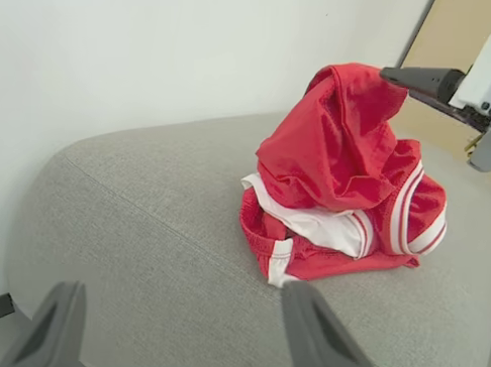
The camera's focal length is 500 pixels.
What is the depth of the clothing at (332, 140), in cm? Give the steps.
Physical size ≈ 19.4 cm
Opposite edges: (322, 69), (352, 271)
Size in pixels = sqrt((352 - 322)^2 + (271 - 69)^2) = 204 px
Distance from the camera = focal length * physical size / size in pixels = 500 * 19.4 / 204 = 47.5 cm
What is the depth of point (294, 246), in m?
0.466
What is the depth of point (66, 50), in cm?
58.4
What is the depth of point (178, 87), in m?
0.794
